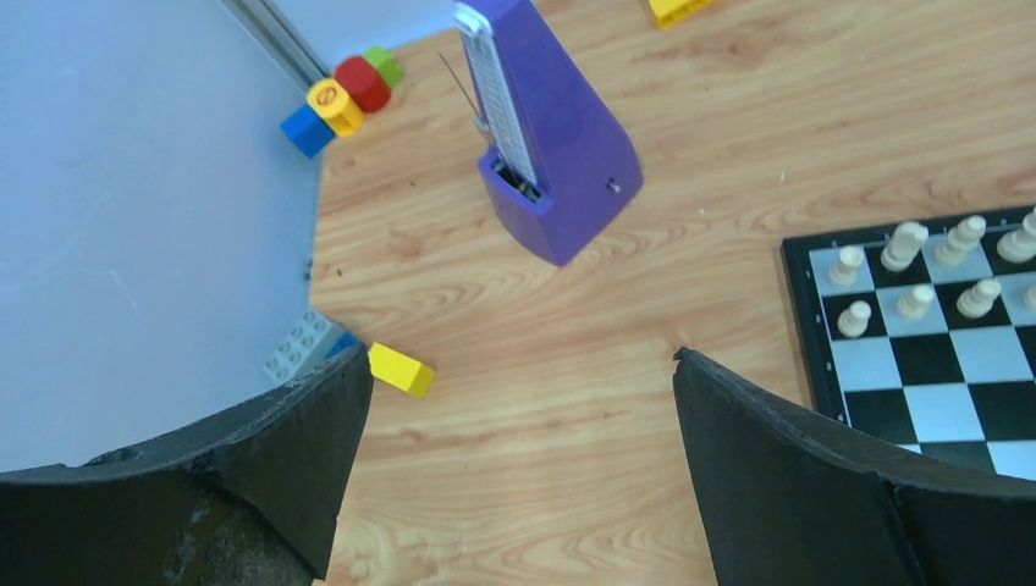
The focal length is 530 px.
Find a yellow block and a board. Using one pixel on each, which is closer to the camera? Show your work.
Yellow block: at (329, 98), depth ≈ 55.5 cm
Board: at (926, 383), depth ≈ 30.5 cm
Compare the depths: 30.5 < 55.5
Closer: board
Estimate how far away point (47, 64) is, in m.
0.346
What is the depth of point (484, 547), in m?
0.361
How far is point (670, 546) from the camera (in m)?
0.327
